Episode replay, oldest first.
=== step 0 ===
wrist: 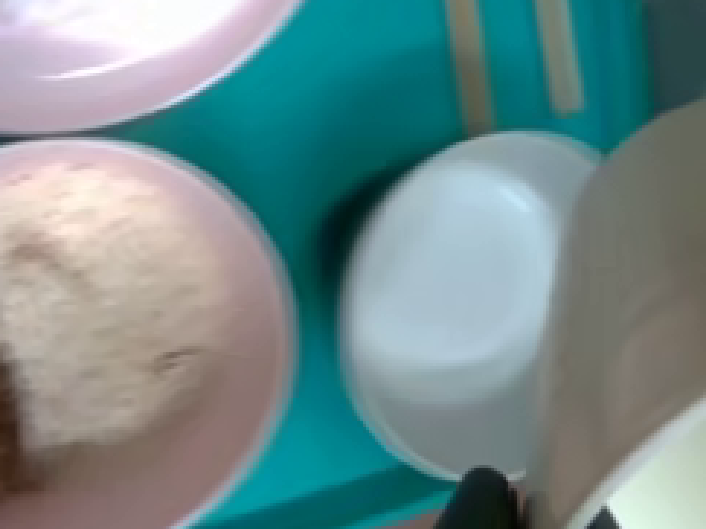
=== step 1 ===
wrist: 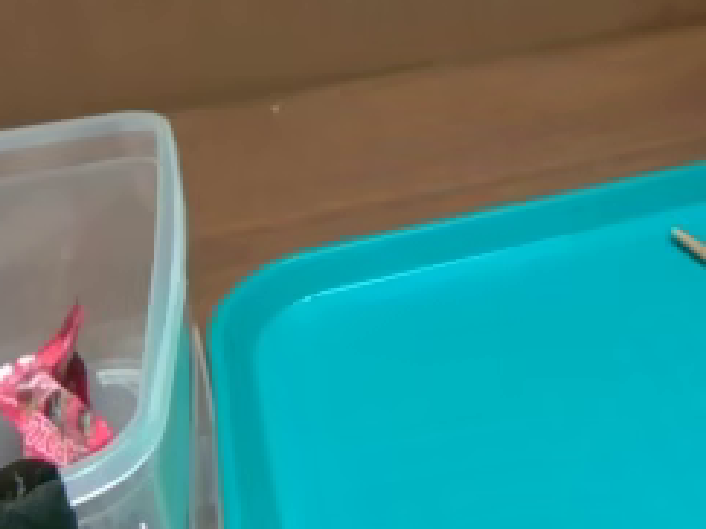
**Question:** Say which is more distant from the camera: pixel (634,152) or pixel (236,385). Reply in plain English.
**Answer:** From the camera's viewpoint, the farther of pixel (634,152) and pixel (236,385) is pixel (634,152).

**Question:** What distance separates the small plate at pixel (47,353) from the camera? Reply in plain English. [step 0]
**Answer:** The image puts the small plate at pixel (47,353) at a depth of 11.9 inches.

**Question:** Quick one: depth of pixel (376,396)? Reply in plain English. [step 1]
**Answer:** From the lens, pixel (376,396) is about 14.2 inches away.

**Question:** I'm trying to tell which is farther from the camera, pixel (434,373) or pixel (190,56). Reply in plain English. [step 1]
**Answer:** Between pixel (434,373) and pixel (190,56), the one lying at greater depth is pixel (190,56).

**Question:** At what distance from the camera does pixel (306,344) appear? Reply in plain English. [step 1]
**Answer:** Along the camera's viewing axis, pixel (306,344) is 15.5 inches out.

